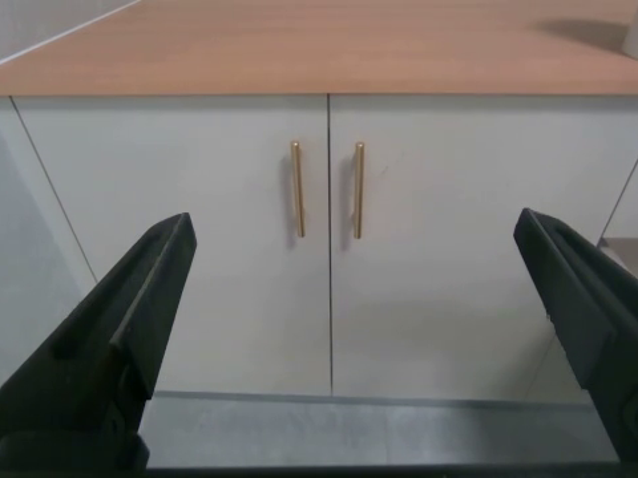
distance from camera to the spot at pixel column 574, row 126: 486 millimetres
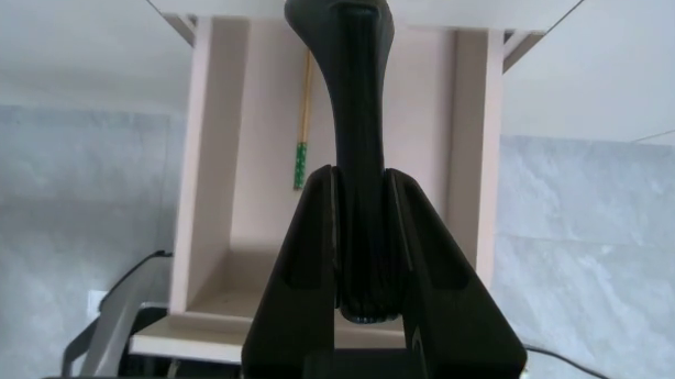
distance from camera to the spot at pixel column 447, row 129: 484 millimetres
